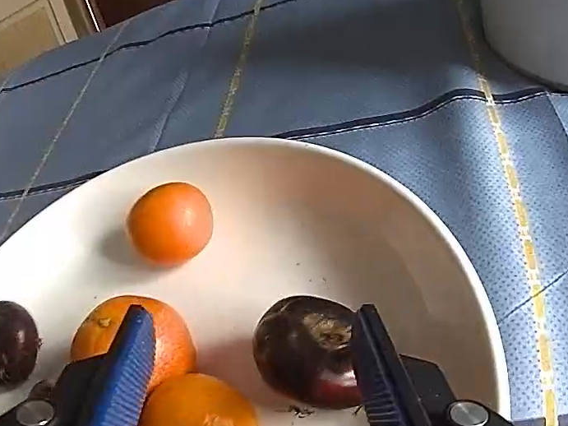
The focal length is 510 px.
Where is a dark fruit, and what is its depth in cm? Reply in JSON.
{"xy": [303, 335], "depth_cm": 15.4}
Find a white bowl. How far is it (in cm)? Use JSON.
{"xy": [303, 217], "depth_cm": 21.0}
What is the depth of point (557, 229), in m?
0.18
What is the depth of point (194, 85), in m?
0.36
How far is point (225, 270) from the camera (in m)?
0.22
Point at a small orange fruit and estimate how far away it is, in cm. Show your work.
Location: (171, 220)
Edges: (133, 243), (209, 204)
Span in the image = √((209 - 133)² + (243 - 204)²) = 85 px
Actual span ≈ 3.8 cm
Distance = focal length × actual span / span in the image = 510 × 3.8 / 85 = 22.8 cm
